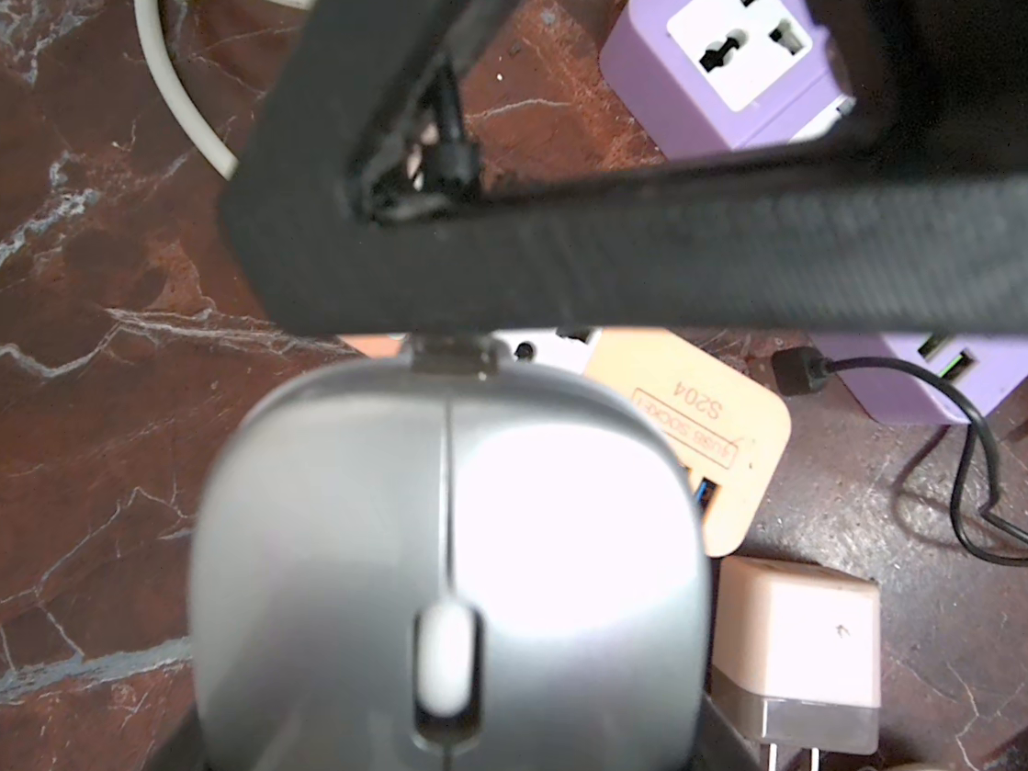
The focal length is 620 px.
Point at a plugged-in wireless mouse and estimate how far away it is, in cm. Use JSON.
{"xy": [447, 597], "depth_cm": 5.7}
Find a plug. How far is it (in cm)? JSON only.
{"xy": [717, 65], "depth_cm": 19.3}
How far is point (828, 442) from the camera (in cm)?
21.1
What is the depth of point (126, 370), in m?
0.205
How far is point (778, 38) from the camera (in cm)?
19.2
